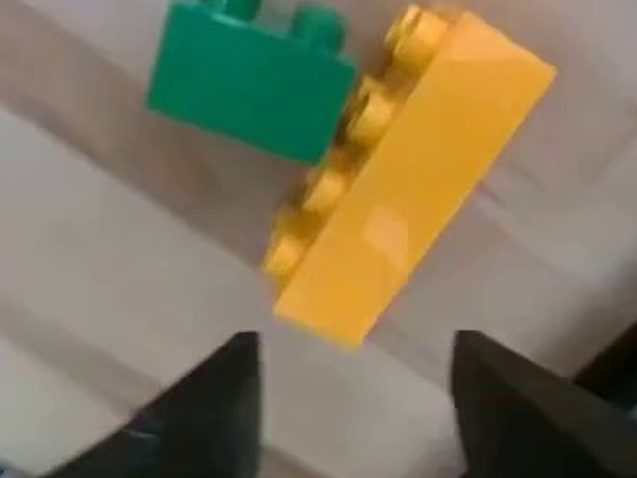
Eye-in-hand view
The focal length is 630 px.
Sideways and up-down adjustment to point the claw at the yellow block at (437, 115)?
1.2 centimeters right, 4.0 centimeters up
depth of the yellow block
11.2 centimeters
